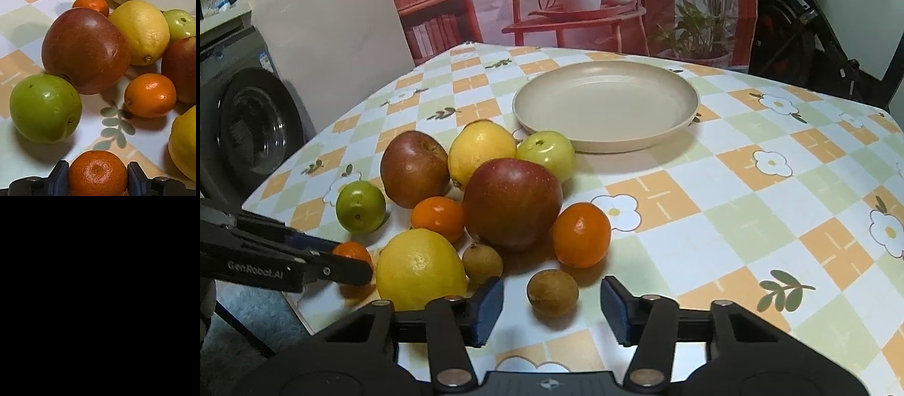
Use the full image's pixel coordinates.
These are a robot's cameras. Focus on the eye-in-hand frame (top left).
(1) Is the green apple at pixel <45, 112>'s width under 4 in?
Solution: Yes
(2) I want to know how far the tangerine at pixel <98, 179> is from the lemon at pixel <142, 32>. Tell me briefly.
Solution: Estimated: 5.0 in.
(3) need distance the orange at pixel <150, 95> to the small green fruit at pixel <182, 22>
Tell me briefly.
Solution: Around 4.0 in.
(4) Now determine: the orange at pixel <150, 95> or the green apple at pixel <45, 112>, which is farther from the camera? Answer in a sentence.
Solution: The more distant is the orange.
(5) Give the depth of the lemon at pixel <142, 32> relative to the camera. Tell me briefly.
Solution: Around 8.2 in.
